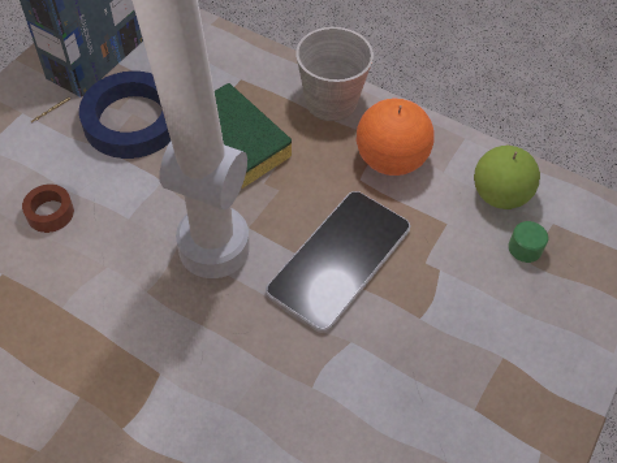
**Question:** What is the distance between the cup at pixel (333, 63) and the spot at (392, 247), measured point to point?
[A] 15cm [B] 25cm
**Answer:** B

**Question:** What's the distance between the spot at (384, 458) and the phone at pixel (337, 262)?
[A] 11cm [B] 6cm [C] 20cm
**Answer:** C

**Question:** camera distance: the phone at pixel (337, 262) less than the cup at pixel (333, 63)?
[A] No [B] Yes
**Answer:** B

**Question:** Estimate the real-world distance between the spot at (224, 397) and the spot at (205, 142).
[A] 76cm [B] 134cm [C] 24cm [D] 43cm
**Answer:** C

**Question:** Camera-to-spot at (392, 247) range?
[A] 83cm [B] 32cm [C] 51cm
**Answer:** A

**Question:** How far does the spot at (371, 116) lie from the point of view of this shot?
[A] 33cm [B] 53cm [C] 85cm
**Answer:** C

